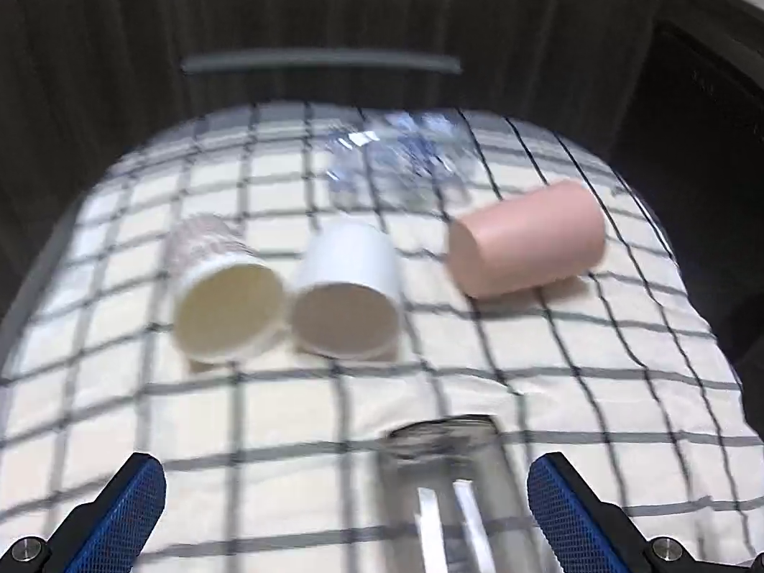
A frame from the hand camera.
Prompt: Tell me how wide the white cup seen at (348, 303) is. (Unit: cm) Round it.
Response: 6cm

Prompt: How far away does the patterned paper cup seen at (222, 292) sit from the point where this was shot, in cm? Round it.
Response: 24cm

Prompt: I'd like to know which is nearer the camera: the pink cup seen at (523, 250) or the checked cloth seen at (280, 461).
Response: the checked cloth

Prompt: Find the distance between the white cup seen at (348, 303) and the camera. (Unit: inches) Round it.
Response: 9in

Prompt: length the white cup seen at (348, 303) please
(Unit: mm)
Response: 87mm

